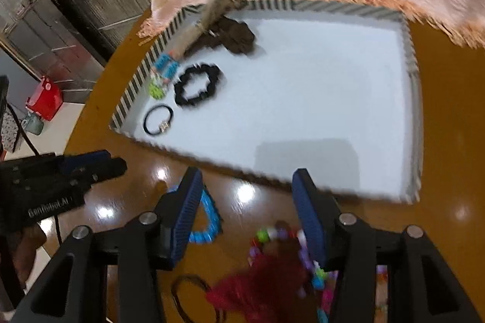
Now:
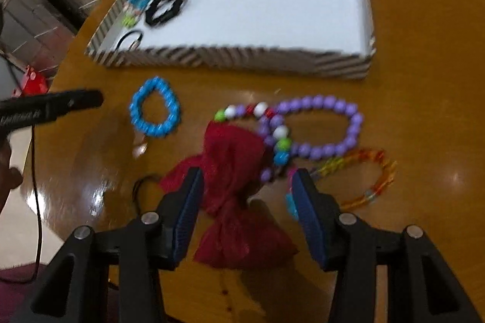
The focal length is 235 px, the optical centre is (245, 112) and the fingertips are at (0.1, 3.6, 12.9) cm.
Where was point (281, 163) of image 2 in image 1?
[318, 287]
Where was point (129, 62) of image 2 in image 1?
[160, 150]
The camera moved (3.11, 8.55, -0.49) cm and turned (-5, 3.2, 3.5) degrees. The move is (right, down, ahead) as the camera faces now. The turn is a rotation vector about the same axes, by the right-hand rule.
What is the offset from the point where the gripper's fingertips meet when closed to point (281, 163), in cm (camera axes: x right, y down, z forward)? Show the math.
In image 1: (318, 287)
Lens distortion: too large to triangulate
Depth ≈ 15.9 cm
Right of the camera = (x − centre x) × depth ÷ focal length = (281 − 245) × 15.9 ÷ 235 = 2.4 cm
Down from the camera = (y − centre y) × depth ÷ focal length = (163 − 112) × 15.9 ÷ 235 = 3.5 cm
From the fingertips = (right, down, depth) − fingertips = (2.4, 3.5, 15.9) − (0.1, 3.6, 12.9) = (2.3, -0.1, 3.0) cm
Is that point where the fingertips would close? no
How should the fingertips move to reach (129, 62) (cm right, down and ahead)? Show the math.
In image 1: (160, 150)
Lens distortion: too large to triangulate
Depth ≈ 25.0 cm
Right of the camera ≈ -13.7 cm
Down from the camera ≈ -5.9 cm
From the fingertips = (right, down, depth) − fingertips = (-13.7, -5.9, 25.0) − (0.1, 3.6, 12.9) = (-13.8, -9.5, 12.1) cm
Is that point where the fingertips would close? no
